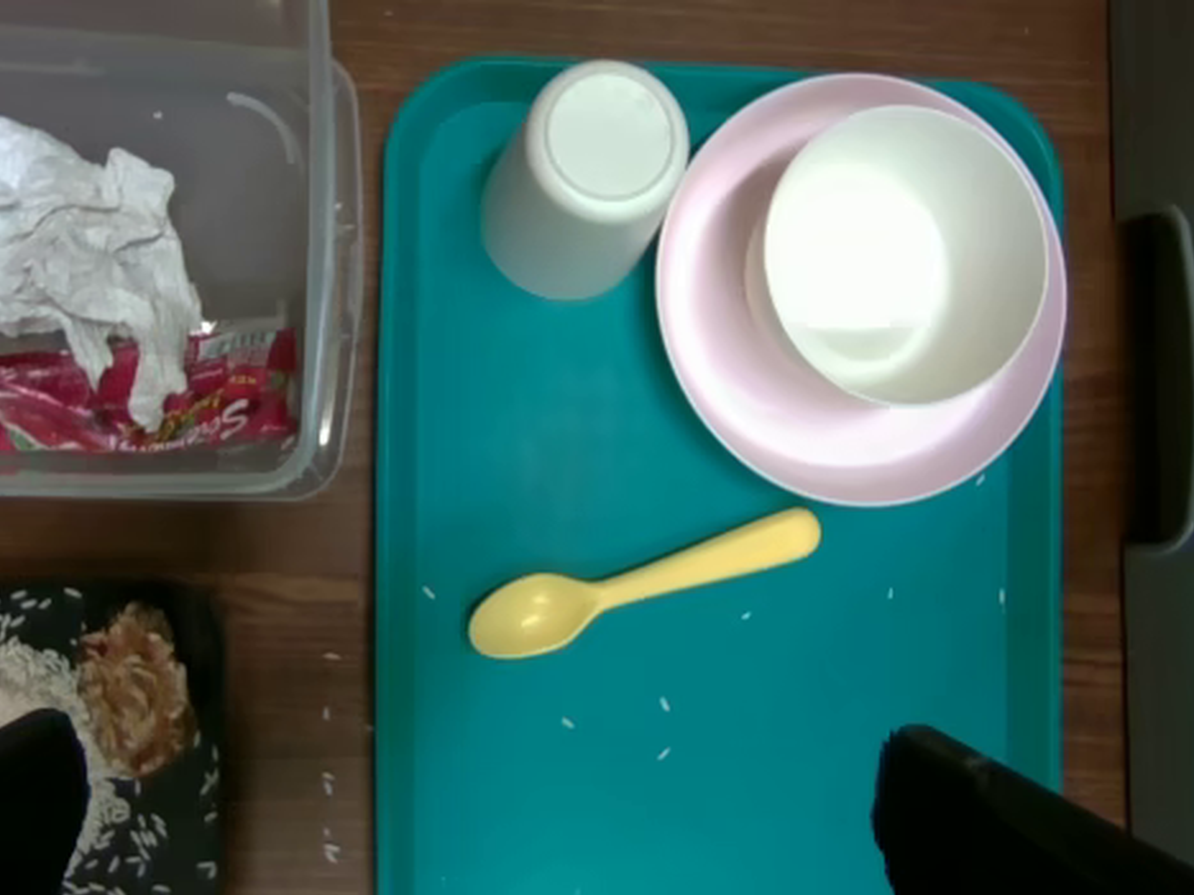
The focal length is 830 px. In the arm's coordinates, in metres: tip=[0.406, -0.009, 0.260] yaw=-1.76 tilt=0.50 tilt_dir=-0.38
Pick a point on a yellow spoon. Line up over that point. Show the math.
Yellow spoon: at (535, 614)
Spot straight below the gripper: (418, 560)
Gap right in the picture ≈ 0.049 m
Gap up in the picture ≈ -0.021 m
Picture right, in the arm's axes = (cos(yaw), sin(yaw)) = (cos(-1.76), sin(-1.76)) = (-0.188, -0.982)
Picture up, in the arm's axes = (-sin(yaw), cos(yaw)) = (0.982, -0.188)
Move = gap right × picture right + gap up × picture up = 0.049 × (-0.188, -0.982) + (-0.021) × (0.982, -0.188) = (-0.030, -0.044) m
New position = tip + move = (0.406, -0.009) + (-0.030, -0.044) = (0.376, -0.053) m
Length of the move = √((-0.030)² + (-0.044)²) = 0.053 m
Lined up to begin with (within 0.02 m)? 0.053 ≥ 0.02, so no
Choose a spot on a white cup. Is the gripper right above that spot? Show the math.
White cup: at (591, 164)
Spot straight below the gripper: (418, 560)
Gap right in the picture ≈ 0.054 m
Gap up in the picture ≈ 0.141 m
Picture right, in the arm's axes = (cos(yaw), sin(yaw)) = (cos(-1.76), sin(-1.76)) = (-0.188, -0.982)
Picture up, in the arm's axes = (-sin(yaw), cos(yaw)) = (0.982, -0.188)
Move = gap right × picture right + gap up × picture up = 0.054 × (-0.188, -0.982) + 0.141 × (0.982, -0.188) = (0.128, -0.080) m
New position = tip + move = (0.406, -0.009) + (0.128, -0.080) = (0.534, -0.089) m
Length of the move = √(0.128² + (-0.080)²) = 0.151 m
Lined up (within 0.02 m)? 0.151 ≥ 0.02, so no
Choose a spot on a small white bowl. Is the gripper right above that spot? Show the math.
Small white bowl: at (903, 256)
Spot straight below the gripper: (418, 560)
Gap right in the picture ≈ 0.219 m
Gap up in the picture ≈ 0.139 m
Picture right, in the arm's axes = (cos(yaw), sin(yaw)) = (cos(-1.76), sin(-1.76)) = (-0.188, -0.982)
Picture up, in the arm's axes = (-sin(yaw), cos(yaw)) = (0.982, -0.188)
Move = gap right × picture right + gap up × picture up = 0.219 × (-0.188, -0.982) + 0.139 × (0.982, -0.188) = (0.095, -0.241) m
New position = tip + move = (0.406, -0.009) + (0.095, -0.241) = (0.501, -0.250) m
Length of the move = √(0.095² + (-0.241)²) = 0.259 m
Lined up (within 0.02 m)? 0.259 ≥ 0.02, so no
